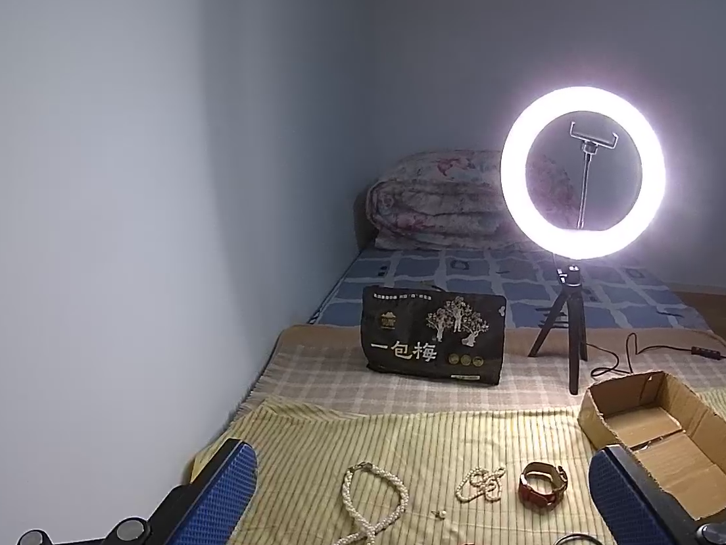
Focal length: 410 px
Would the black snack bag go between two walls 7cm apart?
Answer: No
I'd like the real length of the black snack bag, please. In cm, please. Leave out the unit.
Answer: 23.5
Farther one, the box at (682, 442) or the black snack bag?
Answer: black snack bag
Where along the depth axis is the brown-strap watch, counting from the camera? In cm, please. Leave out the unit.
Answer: 42.9
